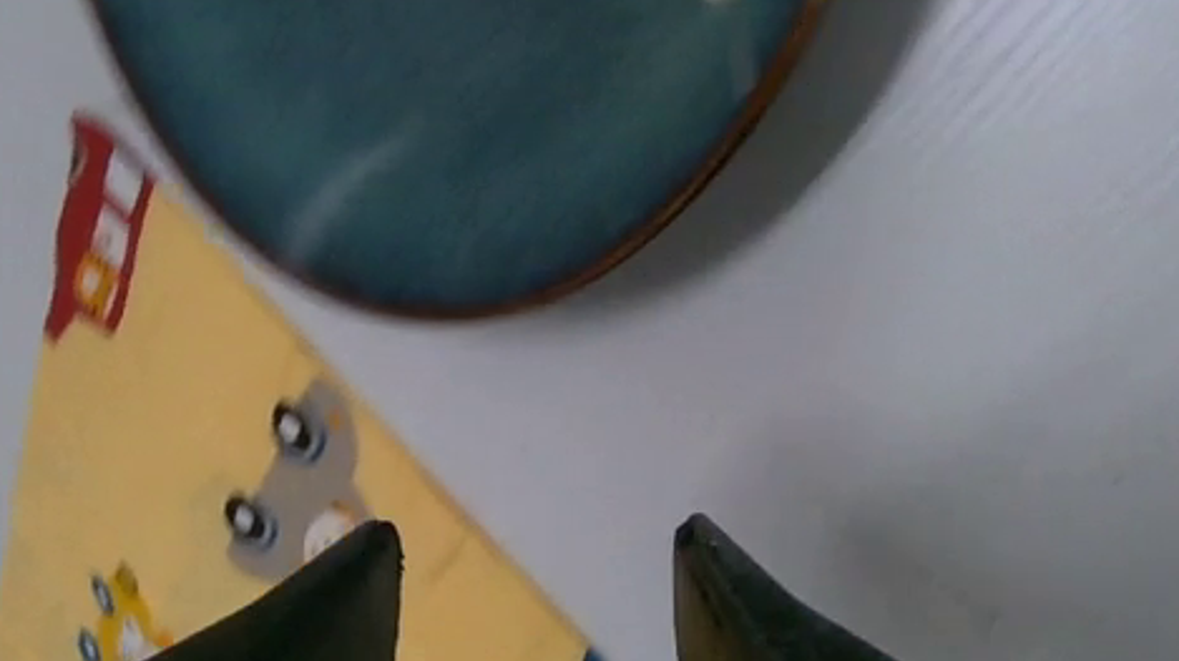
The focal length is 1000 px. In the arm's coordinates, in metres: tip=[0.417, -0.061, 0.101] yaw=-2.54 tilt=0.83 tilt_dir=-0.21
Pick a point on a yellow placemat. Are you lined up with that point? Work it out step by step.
Yellow placemat: at (199, 456)
Going straight down, the gripper lands at: (764, 415)
Gap right in the picture: about -0.199 m
Gap up in the picture: about -0.048 m
Picture right, in the arm's axes = (cos(yaw), sin(yaw)) = (cos(-2.54), sin(-2.54)) = (-0.824, -0.566)
Picture up, in the arm's axes = (-sin(yaw), cos(yaw)) = (0.566, -0.824)
Move = gap right * picture right + gap up * picture up = -0.199 * (-0.824, -0.566) + (-0.048) * (0.566, -0.824) = (0.137, 0.152) m
Target = tip + move = (0.417, -0.061) + (0.137, 0.152) = (0.554, 0.091) m
Distance to move = sqrt(0.137^2 + 0.152^2) = 0.205 m
Lined up (within 0.02 m)? 0.205 >= 0.02, so no
